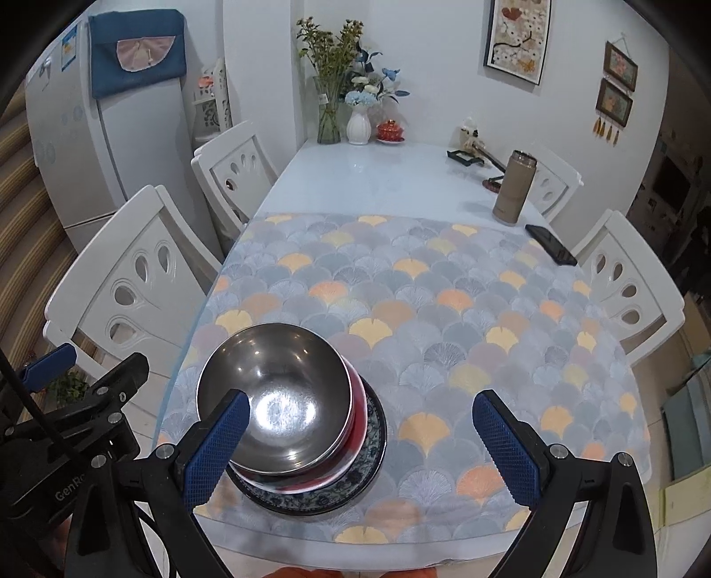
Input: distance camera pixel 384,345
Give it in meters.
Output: 0.334
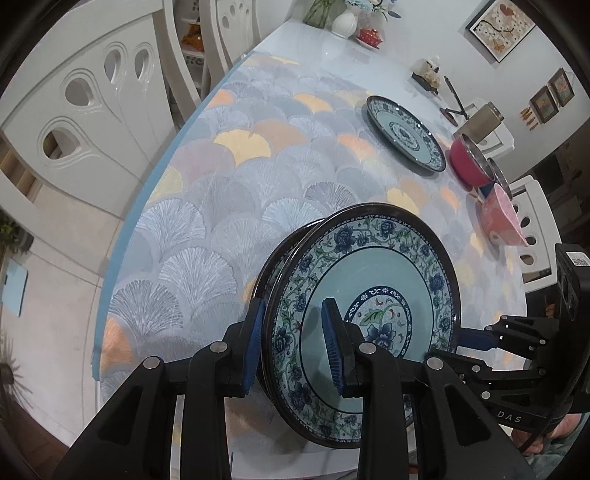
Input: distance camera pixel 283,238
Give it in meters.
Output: 0.171
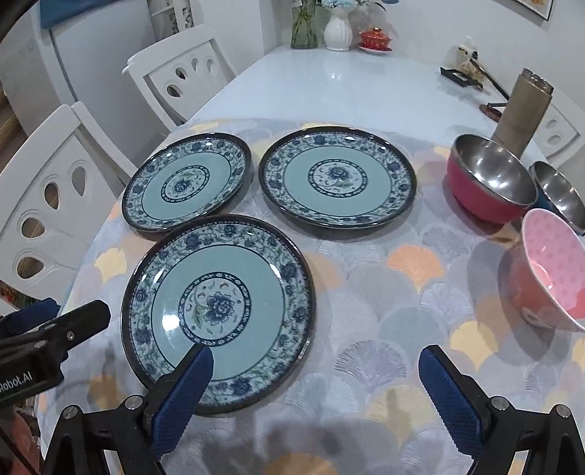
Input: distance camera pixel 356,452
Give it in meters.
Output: 0.129
